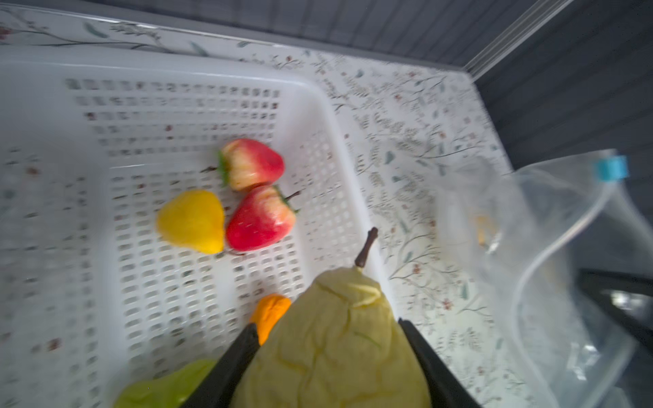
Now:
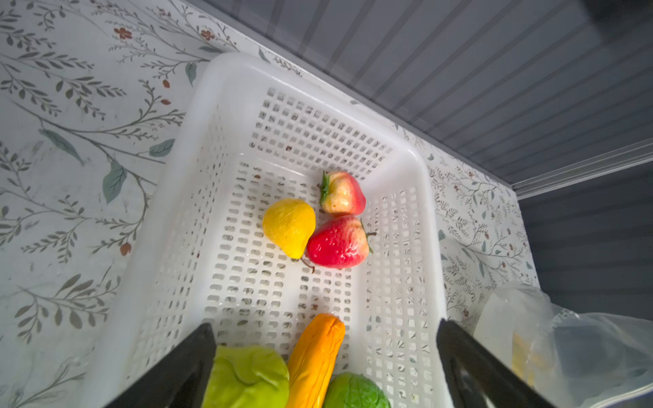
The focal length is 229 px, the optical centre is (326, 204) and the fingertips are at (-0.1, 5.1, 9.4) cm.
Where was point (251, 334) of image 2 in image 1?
[194, 348]
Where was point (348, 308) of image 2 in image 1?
[299, 276]
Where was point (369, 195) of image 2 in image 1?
[285, 150]
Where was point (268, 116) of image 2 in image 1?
[101, 114]
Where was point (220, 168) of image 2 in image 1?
[73, 199]
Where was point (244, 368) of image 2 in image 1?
[169, 399]
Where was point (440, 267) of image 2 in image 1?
[363, 203]
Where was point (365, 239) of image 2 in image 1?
[283, 205]
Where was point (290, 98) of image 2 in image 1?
[107, 81]
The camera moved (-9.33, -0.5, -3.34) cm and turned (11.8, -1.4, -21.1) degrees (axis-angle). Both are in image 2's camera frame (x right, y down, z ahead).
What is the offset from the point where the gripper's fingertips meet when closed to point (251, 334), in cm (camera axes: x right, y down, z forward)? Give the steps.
In image 1: (194, 348)
Lens distortion: small
Corrected for the turn = (194, 348) rotated by (-11.8, 1.4, 21.1) degrees = (126, 351)
Disparity in x = 126 - 251 = -125 px
Pixels from centre = 126 - 326 = -200 px
Depth = (focal length · move right - pixels from centre · move ahead) / disparity = (229 · (-9.33) - (-200) · (-3.34)) / (-125) = (-2136.57 - 668) / (-125) = -2804.57 / (-125) = 22.4 cm
Right of the camera ≈ -7.4 cm
Down from the camera ≈ 11.9 cm
Offset = (right, down, depth) - fingertips = (-7.4, 11.9, 22.4) - (-0.1, 5.1, 9.4) = (-7.3, 6.8, 13.0) cm
If I closed now, would that point be between the fingertips? no
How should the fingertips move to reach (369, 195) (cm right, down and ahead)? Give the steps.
In image 1: (285, 150)
Lens distortion: small
Corrected for the turn = (285, 150) rotated by (-11.8, 1.4, 21.1) degrees = (305, 188)
Disparity in x = 305 - 369 = -64 px
Pixels from centre = 305 - 326 = -21 px
Depth = (focal length · move right - pixels from centre · move ahead) / disparity = (229 · (-9.33) - (-21) · (-3.34)) / (-64) = (-2136.57 - 70.14) / (-64) = -2206.71 / (-64) = 34.5 cm
Right of the camera ≈ 6.4 cm
Down from the camera ≈ -1.2 cm
Offset = (right, down, depth) - fingertips = (6.4, -1.2, 34.5) - (-0.1, 5.1, 9.4) = (6.5, -6.3, 25.1) cm
If I closed now, would that point be between the fingertips? no
